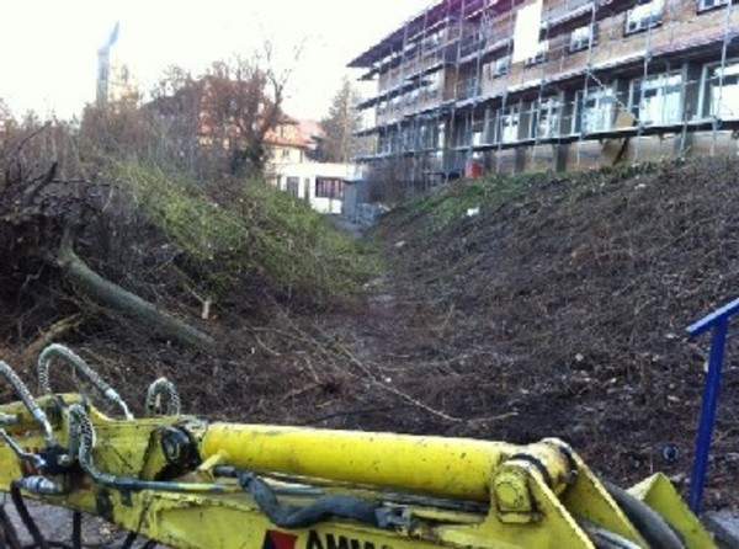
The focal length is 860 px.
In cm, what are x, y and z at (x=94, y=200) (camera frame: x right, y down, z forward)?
(-324, -88, 1012)

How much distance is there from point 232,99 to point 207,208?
20.3 m

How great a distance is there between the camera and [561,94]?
31484 millimetres

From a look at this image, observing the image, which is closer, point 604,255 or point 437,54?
point 604,255

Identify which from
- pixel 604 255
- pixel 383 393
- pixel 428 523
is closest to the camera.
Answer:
pixel 428 523

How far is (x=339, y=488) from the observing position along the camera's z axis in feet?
8.50

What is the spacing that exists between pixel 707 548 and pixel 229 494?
1.49 m

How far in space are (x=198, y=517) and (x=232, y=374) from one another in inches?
224

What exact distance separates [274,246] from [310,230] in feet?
11.1

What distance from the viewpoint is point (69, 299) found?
8.73 metres

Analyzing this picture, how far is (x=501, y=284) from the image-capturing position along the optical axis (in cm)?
1380

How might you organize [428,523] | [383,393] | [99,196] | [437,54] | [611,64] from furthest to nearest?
[437,54] > [611,64] > [99,196] > [383,393] > [428,523]

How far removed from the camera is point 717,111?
72.9ft

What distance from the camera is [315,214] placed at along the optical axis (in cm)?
1956

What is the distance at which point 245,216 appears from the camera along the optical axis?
13.9m

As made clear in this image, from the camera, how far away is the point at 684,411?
6.66 meters

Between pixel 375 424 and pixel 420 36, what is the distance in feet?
143

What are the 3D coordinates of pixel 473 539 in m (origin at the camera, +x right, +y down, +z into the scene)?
(0.27, 0.68, 2.21)

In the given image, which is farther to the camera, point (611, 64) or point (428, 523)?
point (611, 64)

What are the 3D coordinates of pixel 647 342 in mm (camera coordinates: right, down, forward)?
(2752, 677, 8508)

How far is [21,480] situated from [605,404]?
5083 millimetres

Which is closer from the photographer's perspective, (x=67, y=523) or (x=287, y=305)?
(x=67, y=523)

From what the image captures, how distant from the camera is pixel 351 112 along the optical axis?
73000 millimetres
